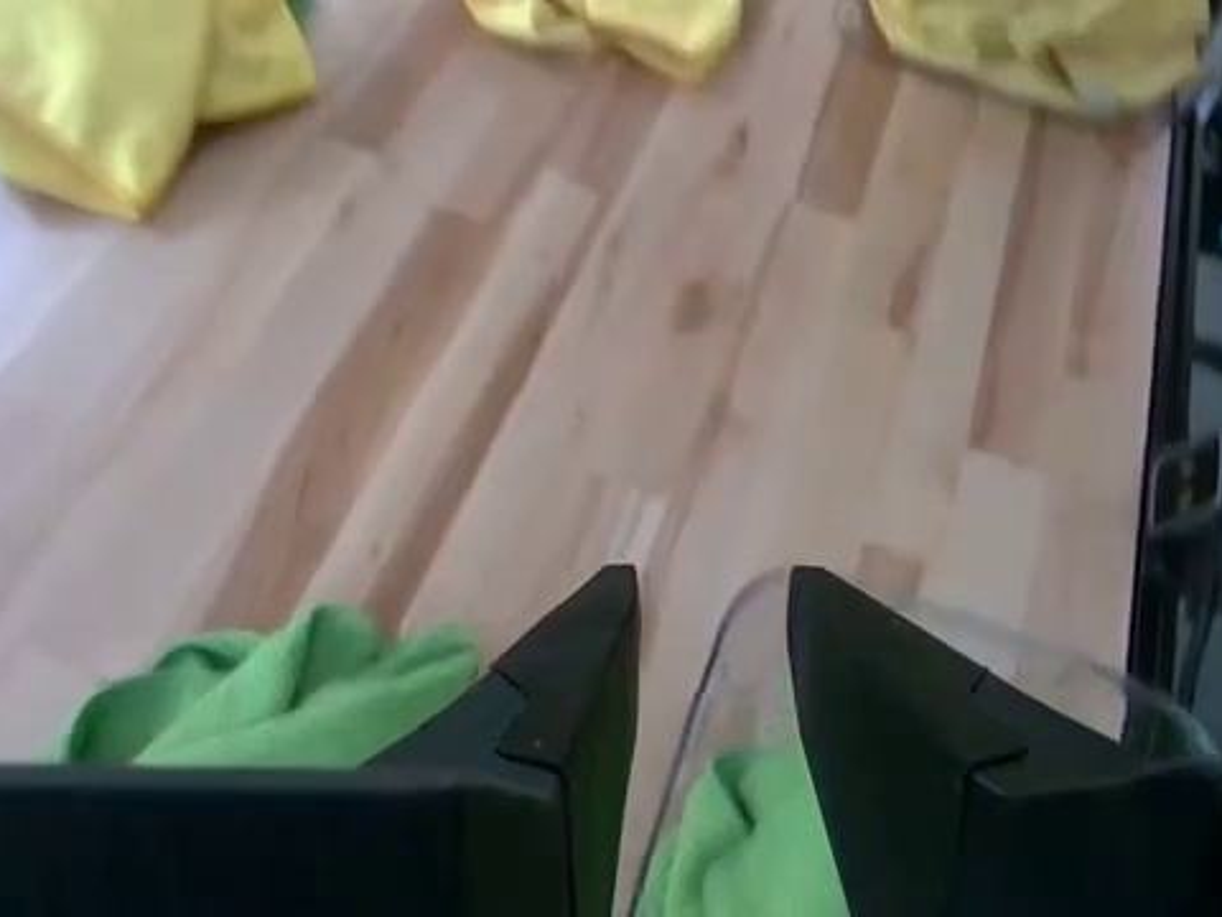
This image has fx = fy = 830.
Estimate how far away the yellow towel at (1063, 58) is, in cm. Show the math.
Real size ≈ 18.0 cm
Edges: (905, 58), (1197, 58)
Size in the image = 1197 − 905 = 292 px
Depth = focal length × real size ÷ size in the image = 830 × 18.0 ÷ 292 = 51.2 cm
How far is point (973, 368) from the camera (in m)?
0.45
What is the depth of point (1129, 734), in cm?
37.4
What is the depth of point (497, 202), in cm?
45.8
